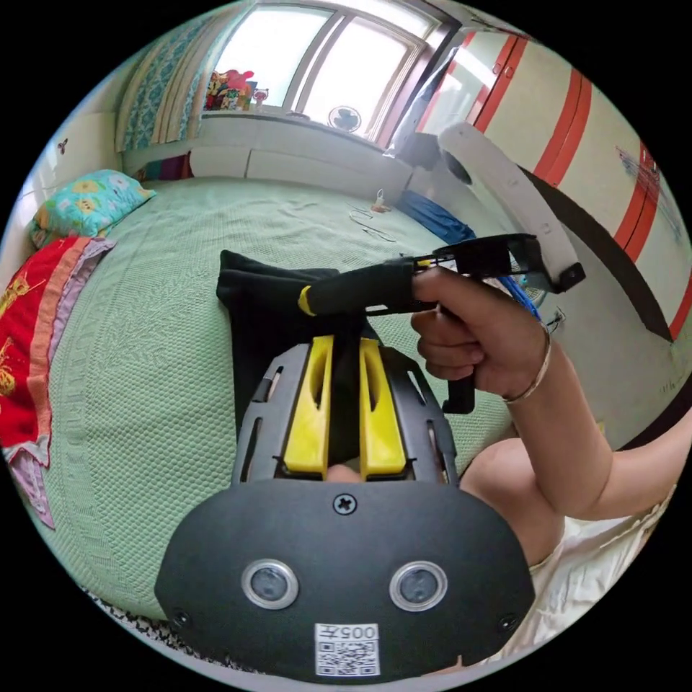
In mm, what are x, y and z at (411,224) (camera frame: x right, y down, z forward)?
(466, -920, 1265)

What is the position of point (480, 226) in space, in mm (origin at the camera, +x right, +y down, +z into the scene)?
(1021, -958, 1190)

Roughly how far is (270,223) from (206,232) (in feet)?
0.674

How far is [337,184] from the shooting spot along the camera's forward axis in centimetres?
131.6

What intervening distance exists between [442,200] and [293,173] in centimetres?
124.3

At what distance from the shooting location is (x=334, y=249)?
0.547m

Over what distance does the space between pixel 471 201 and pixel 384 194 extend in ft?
2.542

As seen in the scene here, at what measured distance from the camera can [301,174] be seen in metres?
1.142

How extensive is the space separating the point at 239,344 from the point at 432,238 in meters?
1.435

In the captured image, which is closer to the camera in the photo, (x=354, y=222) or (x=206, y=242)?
(x=206, y=242)

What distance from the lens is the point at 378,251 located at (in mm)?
649

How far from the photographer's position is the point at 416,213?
145.8cm

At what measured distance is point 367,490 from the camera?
49 millimetres

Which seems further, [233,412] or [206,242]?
[206,242]

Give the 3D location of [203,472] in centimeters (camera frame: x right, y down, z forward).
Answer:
(-15.7, 13.2, 16.3)

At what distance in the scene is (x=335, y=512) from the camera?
4.4 centimetres

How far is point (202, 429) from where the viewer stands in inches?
7.41

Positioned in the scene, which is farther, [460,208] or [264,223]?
[460,208]

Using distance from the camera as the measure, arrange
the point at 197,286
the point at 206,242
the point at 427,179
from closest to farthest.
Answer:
the point at 197,286
the point at 206,242
the point at 427,179

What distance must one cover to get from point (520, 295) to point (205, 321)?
844mm

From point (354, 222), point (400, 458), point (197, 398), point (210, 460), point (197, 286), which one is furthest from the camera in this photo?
point (354, 222)

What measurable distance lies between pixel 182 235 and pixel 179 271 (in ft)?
0.683

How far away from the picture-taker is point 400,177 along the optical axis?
1435 millimetres
